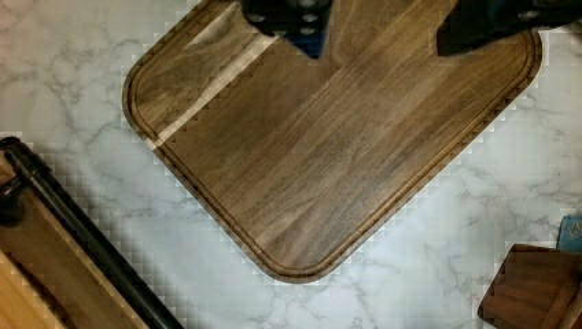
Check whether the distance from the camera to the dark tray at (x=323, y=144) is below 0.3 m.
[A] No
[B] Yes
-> A
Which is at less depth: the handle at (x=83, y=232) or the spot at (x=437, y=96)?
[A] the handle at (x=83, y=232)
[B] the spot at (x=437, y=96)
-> A
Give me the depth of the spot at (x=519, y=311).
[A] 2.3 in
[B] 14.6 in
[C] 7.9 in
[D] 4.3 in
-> B
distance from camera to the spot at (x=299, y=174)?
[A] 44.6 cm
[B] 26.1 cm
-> A
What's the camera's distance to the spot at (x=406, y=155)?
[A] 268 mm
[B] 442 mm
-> B
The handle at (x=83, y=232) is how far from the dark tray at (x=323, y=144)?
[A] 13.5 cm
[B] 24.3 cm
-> B
